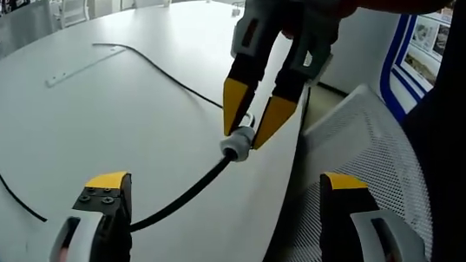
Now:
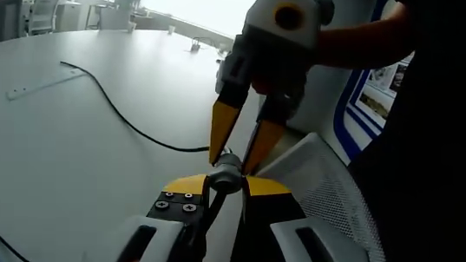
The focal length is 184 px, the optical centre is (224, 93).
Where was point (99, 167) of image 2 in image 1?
[145, 131]
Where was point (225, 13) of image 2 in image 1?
out of view
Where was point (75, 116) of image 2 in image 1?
[119, 88]
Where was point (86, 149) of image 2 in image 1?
[131, 117]
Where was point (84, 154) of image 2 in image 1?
[129, 122]
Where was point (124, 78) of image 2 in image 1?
[166, 47]
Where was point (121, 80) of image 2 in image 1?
[163, 49]
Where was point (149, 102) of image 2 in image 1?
[194, 66]
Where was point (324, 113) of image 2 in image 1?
[370, 74]
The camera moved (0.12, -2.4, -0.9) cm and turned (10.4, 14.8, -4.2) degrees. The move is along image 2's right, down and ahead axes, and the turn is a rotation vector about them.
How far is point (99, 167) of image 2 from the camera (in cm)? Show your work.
Match in image 1: (145, 131)
Lens distortion: too large to triangulate
Depth ≈ 24.1 cm
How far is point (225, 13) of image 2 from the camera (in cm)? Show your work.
Match in image 1: out of view, so can't triangulate
Depth ≈ 255.6 cm
